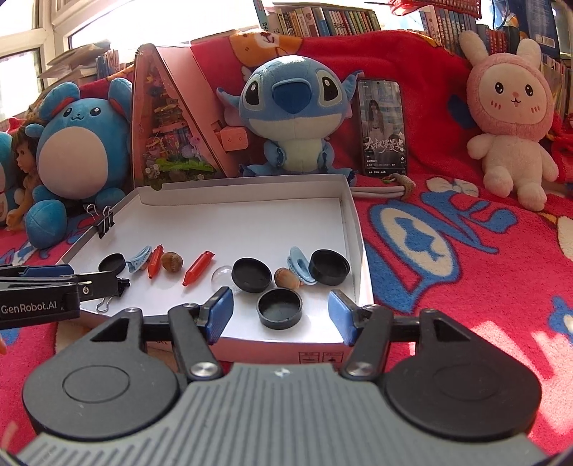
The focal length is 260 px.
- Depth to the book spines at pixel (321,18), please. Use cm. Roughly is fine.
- 38 cm.
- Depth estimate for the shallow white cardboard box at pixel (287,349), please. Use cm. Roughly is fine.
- 14 cm.
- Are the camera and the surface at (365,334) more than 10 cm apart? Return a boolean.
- False
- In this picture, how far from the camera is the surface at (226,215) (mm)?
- 325 mm.
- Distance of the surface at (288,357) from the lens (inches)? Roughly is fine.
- 6 in.
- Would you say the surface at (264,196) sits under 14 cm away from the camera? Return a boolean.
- False
